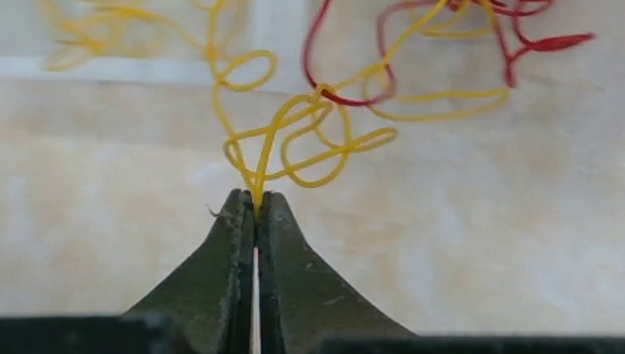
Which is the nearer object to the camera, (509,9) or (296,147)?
(509,9)

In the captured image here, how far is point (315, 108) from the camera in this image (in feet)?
1.07

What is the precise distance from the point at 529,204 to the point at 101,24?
0.26m

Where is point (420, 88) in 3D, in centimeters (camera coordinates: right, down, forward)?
(5.1, -4.3, 30.7)

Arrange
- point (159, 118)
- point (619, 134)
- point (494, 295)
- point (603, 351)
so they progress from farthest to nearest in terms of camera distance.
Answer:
point (159, 118) > point (494, 295) > point (619, 134) > point (603, 351)

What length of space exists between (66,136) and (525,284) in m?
0.28

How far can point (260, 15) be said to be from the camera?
0.944 ft

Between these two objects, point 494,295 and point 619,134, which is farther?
point 494,295

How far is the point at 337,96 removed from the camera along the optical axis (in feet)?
1.05

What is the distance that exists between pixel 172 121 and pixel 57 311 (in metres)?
0.15

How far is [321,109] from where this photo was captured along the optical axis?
0.33m

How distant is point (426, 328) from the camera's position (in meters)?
0.31

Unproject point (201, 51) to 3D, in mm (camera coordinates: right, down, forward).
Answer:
(-62, -70, 344)

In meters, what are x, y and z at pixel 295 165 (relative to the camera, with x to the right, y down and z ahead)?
(-0.010, -0.006, 0.332)

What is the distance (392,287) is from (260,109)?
0.11m

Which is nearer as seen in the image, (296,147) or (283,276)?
(283,276)

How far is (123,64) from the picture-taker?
27.5 centimetres

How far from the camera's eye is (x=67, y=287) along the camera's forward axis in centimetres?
39.0

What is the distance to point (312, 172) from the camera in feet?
1.08

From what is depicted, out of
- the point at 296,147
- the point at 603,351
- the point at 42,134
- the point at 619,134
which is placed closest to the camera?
the point at 603,351

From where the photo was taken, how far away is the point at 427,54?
12.02 inches

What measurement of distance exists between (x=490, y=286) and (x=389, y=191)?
0.206 ft

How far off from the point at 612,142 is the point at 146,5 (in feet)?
0.83
